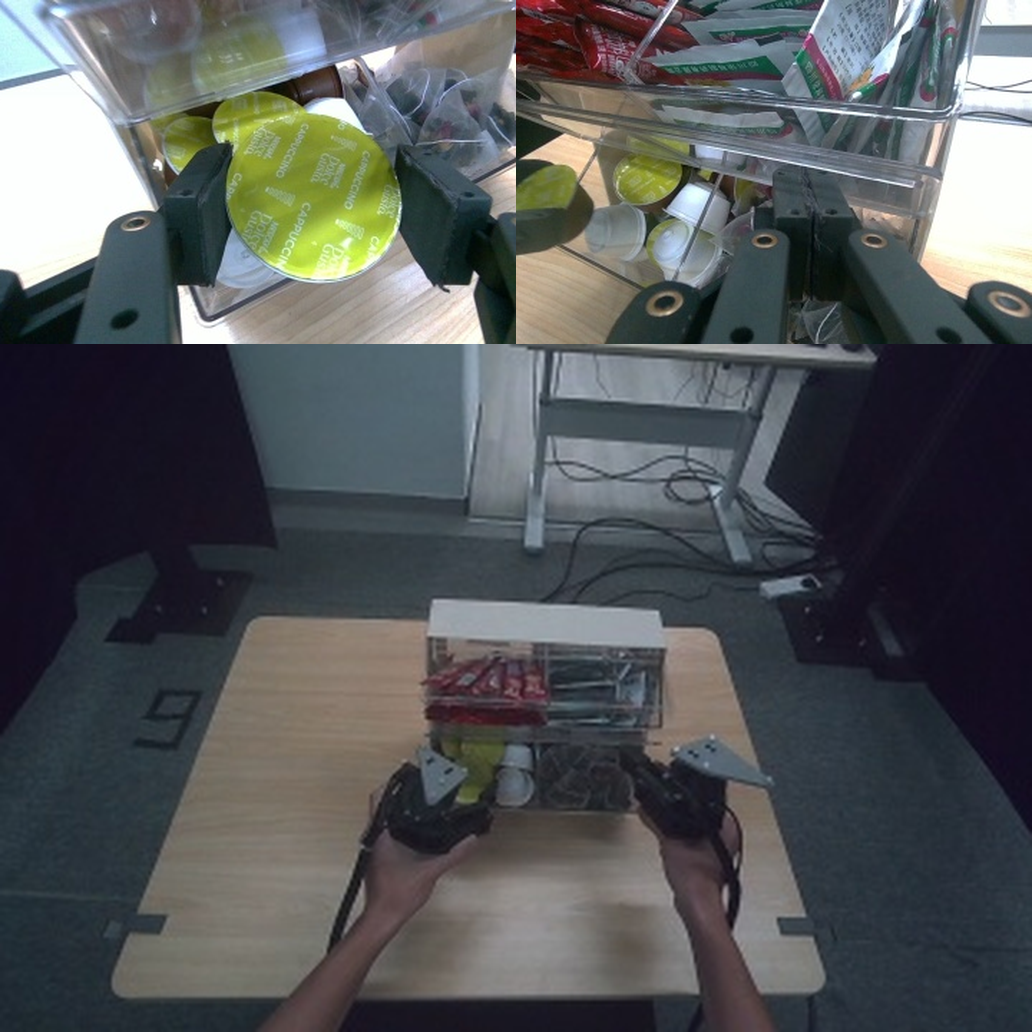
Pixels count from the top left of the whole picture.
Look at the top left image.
Question: Determine the physical width of the coffee capsule @ column 315, row 195.
(a) 8 centimeters
(b) 3 centimeters
(c) 1 centimeter
(d) 5 centimeters
Answer: d

Question: Please identify which of the pale wood-grain worktop @ column 53, row 164 and the coffee capsule @ column 315, row 195 is nearest the camera.
(a) the coffee capsule
(b) the pale wood-grain worktop
Answer: a

